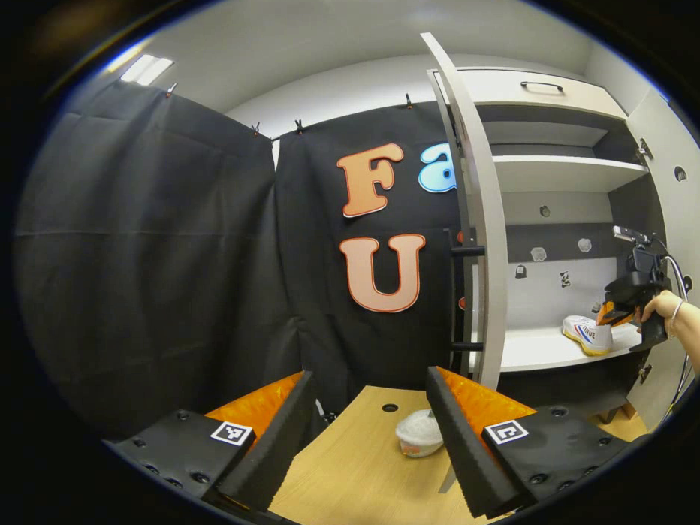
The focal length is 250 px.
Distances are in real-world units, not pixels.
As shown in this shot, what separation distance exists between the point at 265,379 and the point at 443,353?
0.661 meters

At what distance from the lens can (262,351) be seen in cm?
76.6

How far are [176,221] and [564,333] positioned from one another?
1124 mm

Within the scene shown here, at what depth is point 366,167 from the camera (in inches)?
34.65

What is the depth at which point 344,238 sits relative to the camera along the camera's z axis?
924 mm

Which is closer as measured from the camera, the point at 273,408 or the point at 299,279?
the point at 273,408

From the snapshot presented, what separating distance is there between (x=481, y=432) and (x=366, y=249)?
32.61 inches

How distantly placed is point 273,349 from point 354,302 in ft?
1.227

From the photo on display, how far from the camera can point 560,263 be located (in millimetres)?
494

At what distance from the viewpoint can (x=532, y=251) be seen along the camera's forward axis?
0.539 meters

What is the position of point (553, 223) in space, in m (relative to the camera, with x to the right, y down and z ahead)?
(0.589, -0.132, 0.505)

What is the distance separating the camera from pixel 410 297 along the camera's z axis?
0.826 m

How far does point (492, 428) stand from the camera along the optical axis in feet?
0.184

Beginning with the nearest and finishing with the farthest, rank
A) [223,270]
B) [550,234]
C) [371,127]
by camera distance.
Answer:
1. [550,234]
2. [223,270]
3. [371,127]

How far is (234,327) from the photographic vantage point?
698 mm

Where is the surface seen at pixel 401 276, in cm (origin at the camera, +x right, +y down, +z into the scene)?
(18.1, 5.5, 83.4)

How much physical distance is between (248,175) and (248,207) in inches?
6.67

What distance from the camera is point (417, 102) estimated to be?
2.756 feet

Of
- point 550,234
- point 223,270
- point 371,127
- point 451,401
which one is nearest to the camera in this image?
point 451,401

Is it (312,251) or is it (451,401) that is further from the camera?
(312,251)

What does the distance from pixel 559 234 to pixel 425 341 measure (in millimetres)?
626

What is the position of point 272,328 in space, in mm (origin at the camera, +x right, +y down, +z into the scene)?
(-294, 278, 836)
